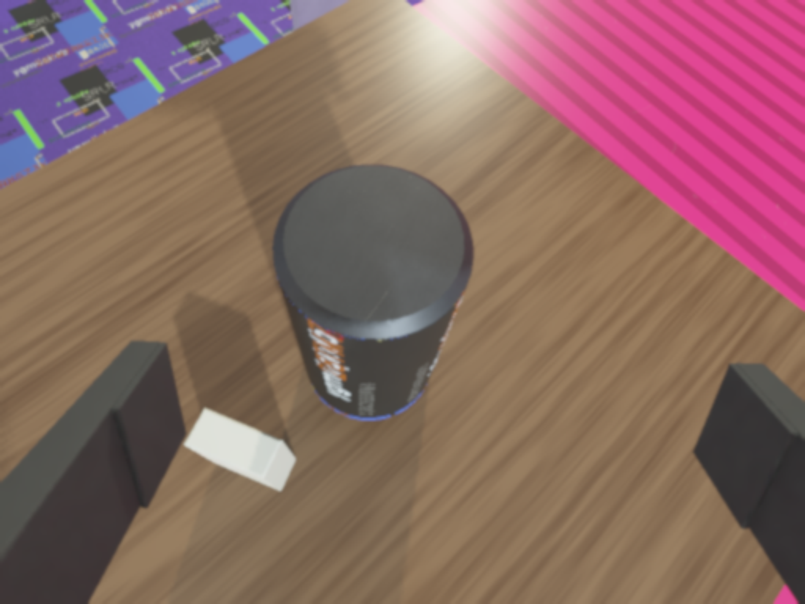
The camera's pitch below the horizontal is 65 deg.
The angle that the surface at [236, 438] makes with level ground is 0 deg.
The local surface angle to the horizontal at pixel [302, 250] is 0 deg.
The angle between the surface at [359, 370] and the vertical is 0 deg.
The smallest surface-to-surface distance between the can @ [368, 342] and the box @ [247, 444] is 3 centimetres.
